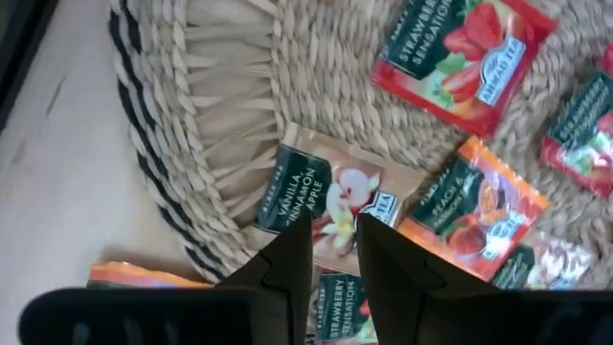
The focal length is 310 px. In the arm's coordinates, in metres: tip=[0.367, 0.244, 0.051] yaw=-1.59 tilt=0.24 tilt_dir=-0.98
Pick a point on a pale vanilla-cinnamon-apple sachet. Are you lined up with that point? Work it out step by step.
Pale vanilla-cinnamon-apple sachet: at (330, 196)
Going straight down, the gripper lands at: (311, 196)
Offset right in the picture ≈ 0.010 m
Offset up in the picture ≈ -0.001 m
Picture right, in the arm's axes = (cos(yaw), sin(yaw)) = (cos(-1.59), sin(-1.59)) = (-0.019, -1.000)
Picture up, in the arm's axes = (-sin(yaw), cos(yaw)) = (1.000, -0.019)
Move = offset right · picture right + offset up · picture up = 0.010 · (-0.019, -1.000) + (-0.001) · (1.000, -0.019) = (-0.001, -0.010) m
New position = tip + move = (0.367, 0.244) + (-0.001, -0.010) = (0.366, 0.234) m
Distance to move = √((-0.001)² + (-0.010)²) = 0.010 m
Lined up (within 0.02 m)? 0.010 < 0.02, so yes
